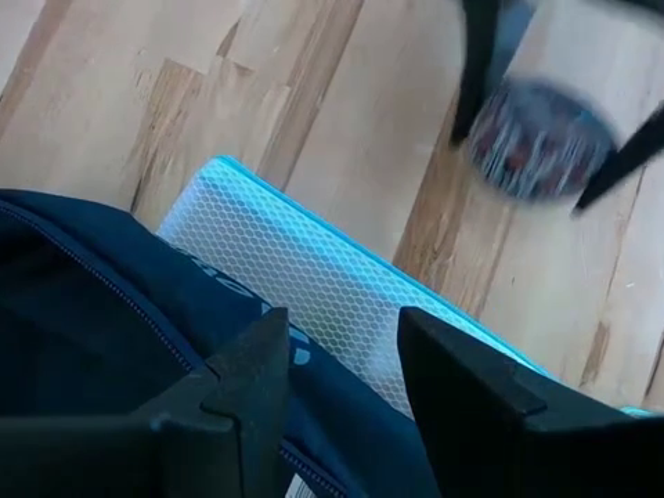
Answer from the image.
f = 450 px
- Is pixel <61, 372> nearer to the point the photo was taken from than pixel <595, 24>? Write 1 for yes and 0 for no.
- 1
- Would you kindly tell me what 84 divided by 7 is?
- 84 divided by 7 is 12.
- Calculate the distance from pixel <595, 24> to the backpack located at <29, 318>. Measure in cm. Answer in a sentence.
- The backpack located at <29, 318> lies at a distance from pixel <595, 24> of about 36.6 centimeters.
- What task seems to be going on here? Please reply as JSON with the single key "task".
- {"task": "handling a zippered fabric bag and a mesh pouch, possibly to pack or unpack items"}
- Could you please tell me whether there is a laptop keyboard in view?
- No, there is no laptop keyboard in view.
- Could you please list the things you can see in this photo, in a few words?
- Navy zippered bag, mesh pouch with blue edging, blurry round object, dark gripper fingers, wooden surface
